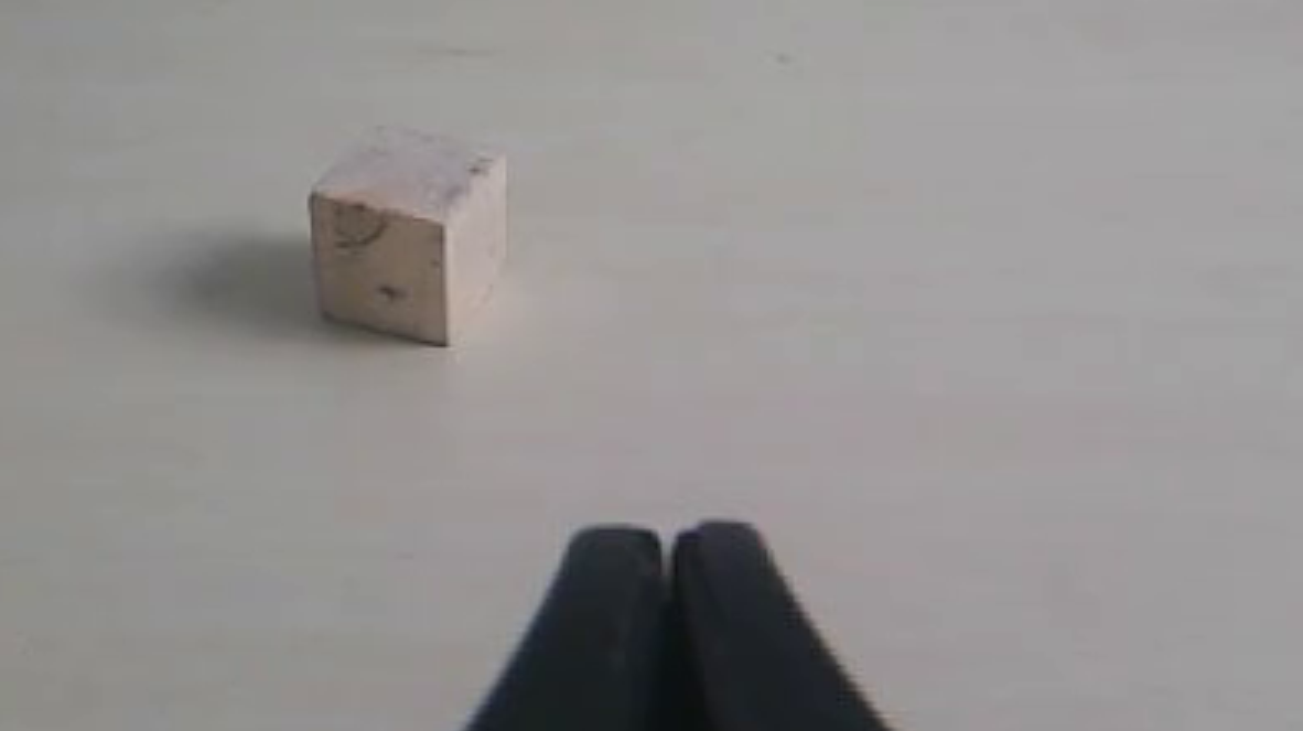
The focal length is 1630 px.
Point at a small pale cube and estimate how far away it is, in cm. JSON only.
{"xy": [405, 229], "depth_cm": 41.9}
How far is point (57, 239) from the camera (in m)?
0.472
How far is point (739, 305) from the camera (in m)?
0.454
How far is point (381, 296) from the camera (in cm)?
43.4
